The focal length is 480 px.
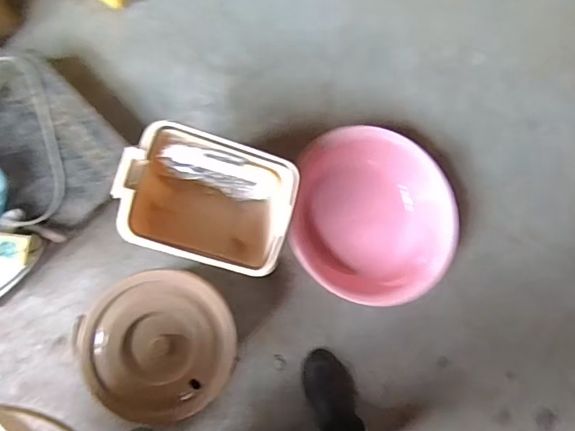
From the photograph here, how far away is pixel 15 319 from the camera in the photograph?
979mm

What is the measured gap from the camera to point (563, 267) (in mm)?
1253

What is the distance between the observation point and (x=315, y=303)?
1.09 m

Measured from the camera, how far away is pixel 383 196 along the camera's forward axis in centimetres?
111.4

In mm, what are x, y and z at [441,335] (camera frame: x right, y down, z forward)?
(371, 289, 1162)

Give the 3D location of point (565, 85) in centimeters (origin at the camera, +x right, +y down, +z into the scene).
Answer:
(67.2, -31.3, 116.5)

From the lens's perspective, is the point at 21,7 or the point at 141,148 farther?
the point at 21,7

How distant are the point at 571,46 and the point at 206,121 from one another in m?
1.01

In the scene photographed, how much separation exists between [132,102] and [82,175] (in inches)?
7.72

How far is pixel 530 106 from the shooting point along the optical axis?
117.5cm

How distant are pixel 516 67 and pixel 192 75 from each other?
2.514ft

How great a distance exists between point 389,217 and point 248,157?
0.45m

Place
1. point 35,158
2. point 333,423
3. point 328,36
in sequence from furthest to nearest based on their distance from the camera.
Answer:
point 328,36, point 333,423, point 35,158

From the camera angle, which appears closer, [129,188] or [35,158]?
[129,188]

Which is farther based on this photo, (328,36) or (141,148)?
(328,36)

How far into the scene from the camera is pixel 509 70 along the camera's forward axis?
115.8 cm

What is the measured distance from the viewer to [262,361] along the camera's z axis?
1053 millimetres

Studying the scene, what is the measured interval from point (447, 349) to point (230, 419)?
0.54 m

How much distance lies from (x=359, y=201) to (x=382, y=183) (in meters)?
0.07

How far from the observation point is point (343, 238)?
3.733 ft

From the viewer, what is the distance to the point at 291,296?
1071mm

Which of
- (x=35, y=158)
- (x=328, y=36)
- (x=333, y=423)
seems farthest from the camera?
(x=328, y=36)

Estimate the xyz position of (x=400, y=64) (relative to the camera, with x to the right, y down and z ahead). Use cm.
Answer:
(27.0, -36.3, 115.6)
